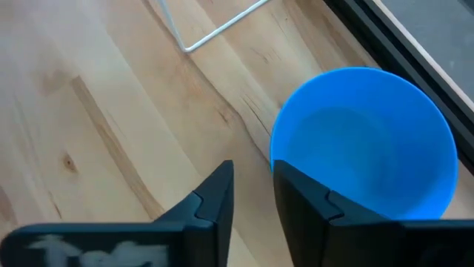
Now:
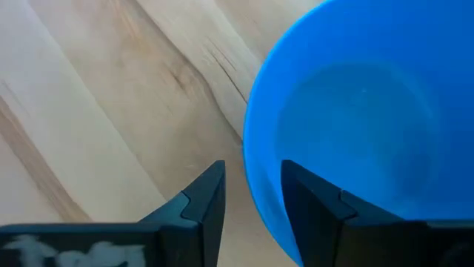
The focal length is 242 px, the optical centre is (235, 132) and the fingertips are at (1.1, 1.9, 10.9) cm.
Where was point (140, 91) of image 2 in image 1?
[198, 124]
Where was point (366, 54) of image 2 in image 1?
[346, 104]
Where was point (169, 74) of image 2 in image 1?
[218, 114]
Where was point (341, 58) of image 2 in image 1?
[330, 106]
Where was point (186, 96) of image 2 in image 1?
[228, 128]
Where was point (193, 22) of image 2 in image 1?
[234, 82]
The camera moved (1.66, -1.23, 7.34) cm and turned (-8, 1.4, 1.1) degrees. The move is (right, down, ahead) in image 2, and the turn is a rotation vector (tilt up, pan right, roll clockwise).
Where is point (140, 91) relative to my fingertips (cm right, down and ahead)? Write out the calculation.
Same point in image 1: (198, 124)
Lens distortion: small
With the camera's turn undone = (198, 124) rotated by (8, -1.4, -1.1) degrees = (191, 90)
Parallax in x = 191 - 140 = 51 px
Pixels from centre = 191 - 235 = -44 px
Depth = (focal length * move right - pixels from centre * move ahead) / parallax = (242 * 1.66 - (-44) * 7.34) / 51 = (401.72 - (-322.96)) / 51 = 724.68 / 51 = 14.2 cm
Right of the camera = (x - centre x) * depth / focal length = (140 - 235) * 14.2 / 242 = -5.6 cm
Down from the camera = (y - centre y) * depth / focal length = (91 - 132) * 14.2 / 242 = -2.4 cm
From the fingertips = (right, down, depth) - fingertips = (-5.6, -2.4, 14.2) - (1.1, 1.9, 10.9) = (-6.7, -4.3, 3.3) cm
Between the fingers? no
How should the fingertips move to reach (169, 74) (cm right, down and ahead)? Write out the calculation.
Same point in image 1: (218, 114)
Lens distortion: small
With the camera's turn undone = (218, 114) rotated by (8, -1.4, -1.1) degrees = (211, 80)
Parallax in x = 211 - 169 = 42 px
Pixels from centre = 211 - 235 = -24 px
Depth = (focal length * move right - pixels from centre * move ahead) / parallax = (242 * 1.66 - (-24) * 7.34) / 42 = (401.72 - (-176.16)) / 42 = 577.88 / 42 = 13.8 cm
Right of the camera = (x - centre x) * depth / focal length = (169 - 235) * 13.8 / 242 = -3.8 cm
Down from the camera = (y - centre y) * depth / focal length = (74 - 132) * 13.8 / 242 = -3.3 cm
From the fingertips = (right, down, depth) - fingertips = (-3.8, -3.3, 13.8) - (1.1, 1.9, 10.9) = (-4.9, -5.2, 2.9) cm
Between the fingers? no
